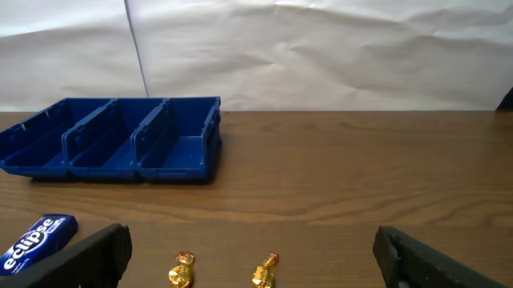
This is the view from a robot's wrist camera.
Question: After trading the spots of the gold-wrapped candy near <180, 273> and the blue pack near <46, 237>, which way would the blue pack have moved in the picture, right or left?
Answer: right

Question: Picture this frame reflected across its horizontal center line. On which side of the gold-wrapped candy near <180, 273>, left or right, does the blue pack land?
Answer: left

Question: Would pulling the blue tray near <118, 138> to the right bring it closer to the centre of the photo?
Answer: yes

